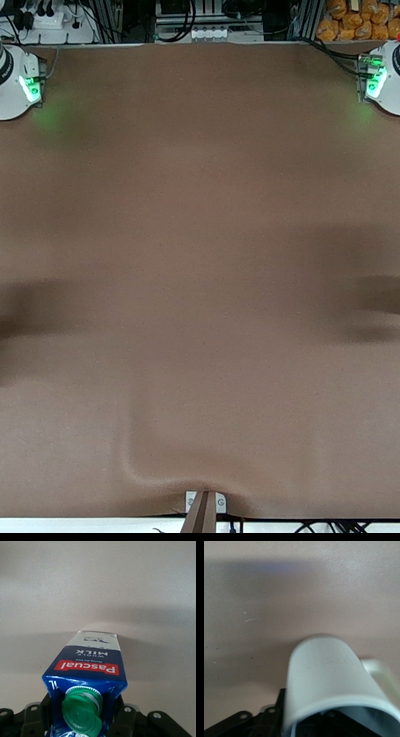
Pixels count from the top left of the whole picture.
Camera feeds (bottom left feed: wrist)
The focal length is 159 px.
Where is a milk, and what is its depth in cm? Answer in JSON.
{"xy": [90, 659], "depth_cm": 15.1}
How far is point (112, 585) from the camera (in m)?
0.283
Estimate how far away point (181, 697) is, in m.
0.335
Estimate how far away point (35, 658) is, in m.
0.322
